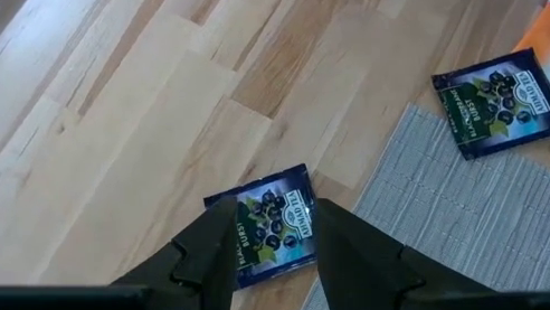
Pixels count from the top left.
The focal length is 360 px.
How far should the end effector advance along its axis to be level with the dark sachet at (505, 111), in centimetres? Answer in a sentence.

Moving straight along its axis, the tool tip reaches the level of the dark sachet at (505, 111) after 14.8 centimetres.

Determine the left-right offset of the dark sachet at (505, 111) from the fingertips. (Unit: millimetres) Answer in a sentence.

In the left-right direction, the dark sachet at (505, 111) is displaced from the claw by 168 millimetres to the right.

